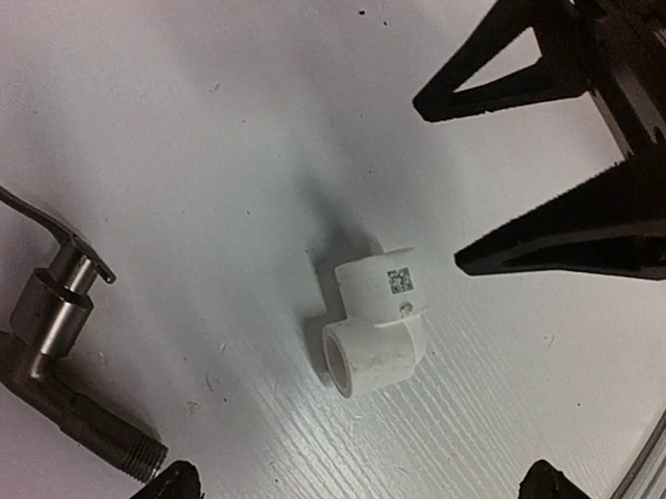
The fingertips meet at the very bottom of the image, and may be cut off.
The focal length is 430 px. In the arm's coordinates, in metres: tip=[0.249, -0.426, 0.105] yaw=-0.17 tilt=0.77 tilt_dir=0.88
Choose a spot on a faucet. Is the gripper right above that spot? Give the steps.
Faucet: at (52, 311)
Where the gripper would land: (270, 424)
Gap right in the image ≈ -0.093 m
Gap up in the image ≈ 0.043 m
Image right, in the arm's axes = (cos(yaw), sin(yaw)) = (cos(-0.17), sin(-0.17)) = (0.986, -0.169)
Image up, in the arm's axes = (-sin(yaw), cos(yaw)) = (0.169, 0.986)
Move = gap right · image right + gap up · image up = -0.093 · (0.986, -0.169) + 0.043 · (0.169, 0.986) = (-0.084, 0.058) m
New position = tip + move = (0.249, -0.426) + (-0.084, 0.058) = (0.165, -0.368) m
Distance to move = √((-0.084)² + 0.058²) = 0.102 m
Lined up (within 0.02 m)? 0.102 ≥ 0.02, so no
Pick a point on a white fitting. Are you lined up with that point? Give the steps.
White fitting: at (373, 349)
Where the gripper would land: (270, 424)
Gap right in the image ≈ 0.035 m
Gap up in the image ≈ 0.034 m
Image right, in the arm's axes = (cos(yaw), sin(yaw)) = (cos(-0.17), sin(-0.17)) = (0.986, -0.169)
Image up, in the arm's axes = (-sin(yaw), cos(yaw)) = (0.169, 0.986)
Move = gap right · image right + gap up · image up = 0.035 · (0.986, -0.169) + 0.034 · (0.169, 0.986) = (0.040, 0.028) m
New position = tip + move = (0.249, -0.426) + (0.040, 0.028) = (0.289, -0.398) m
Distance to move = √(0.040² + 0.028²) = 0.049 m
Lined up (within 0.02 m)? 0.049 ≥ 0.02, so no
